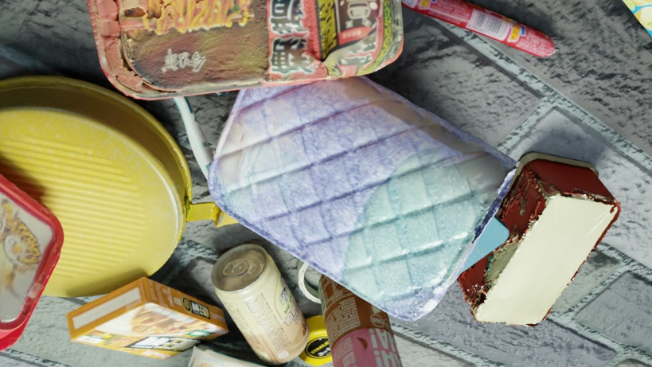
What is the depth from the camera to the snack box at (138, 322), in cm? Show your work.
Opposite edges: (85, 304), (226, 333)
Physical size parallel to the image plane ~ 12.8 cm
Size in pixels = sqrt((226 - 85)**2 + (333 - 304)**2) = 144 px
Focal length ~ 730 px
Distance from the camera = focal length * physical size / size in pixels = 730 * 12.8 / 144 = 64.9 cm
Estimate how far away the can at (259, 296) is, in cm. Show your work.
Opposite edges: (228, 250), (293, 358)
Physical size parallel to the image plane ~ 11.8 cm
Size in pixels = sqrt((293 - 228)**2 + (358 - 250)**2) = 126 px
Distance from the camera = focal length * physical size / size in pixels = 730 * 11.8 / 126 = 68.4 cm
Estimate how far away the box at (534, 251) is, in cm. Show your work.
Opposite edges: (581, 161), (496, 323)
Physical size parallel to the image plane ~ 17.2 cm
Size in pixels = sqrt((581 - 496)**2 + (323 - 161)**2) = 183 px
Distance from the camera = focal length * physical size / size in pixels = 730 * 17.2 / 183 = 68.6 cm
